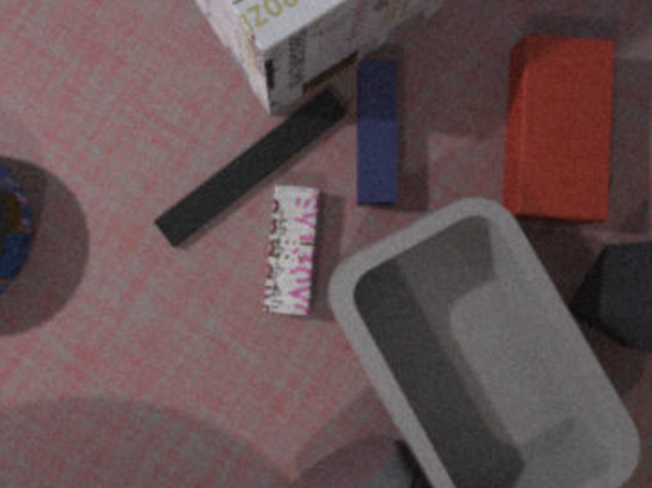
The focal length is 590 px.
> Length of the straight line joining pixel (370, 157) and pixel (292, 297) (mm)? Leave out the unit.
78
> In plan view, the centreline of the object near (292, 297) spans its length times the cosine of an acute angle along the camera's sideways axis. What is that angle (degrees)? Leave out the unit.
85
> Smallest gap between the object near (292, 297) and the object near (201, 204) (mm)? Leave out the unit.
8
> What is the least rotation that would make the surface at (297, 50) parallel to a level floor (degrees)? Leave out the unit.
90
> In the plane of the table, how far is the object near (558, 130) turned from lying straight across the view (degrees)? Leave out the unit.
86
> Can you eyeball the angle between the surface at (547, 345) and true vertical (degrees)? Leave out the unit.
0
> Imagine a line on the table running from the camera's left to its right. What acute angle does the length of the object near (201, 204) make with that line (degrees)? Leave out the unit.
38
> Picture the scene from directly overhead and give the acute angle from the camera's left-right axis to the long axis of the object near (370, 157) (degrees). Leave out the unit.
90
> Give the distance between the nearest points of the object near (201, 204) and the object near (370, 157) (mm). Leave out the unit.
5
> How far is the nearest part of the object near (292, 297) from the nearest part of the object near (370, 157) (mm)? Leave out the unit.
20
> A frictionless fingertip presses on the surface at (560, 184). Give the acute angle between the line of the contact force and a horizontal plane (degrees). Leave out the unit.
90
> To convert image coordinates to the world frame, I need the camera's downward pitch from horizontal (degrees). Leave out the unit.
85
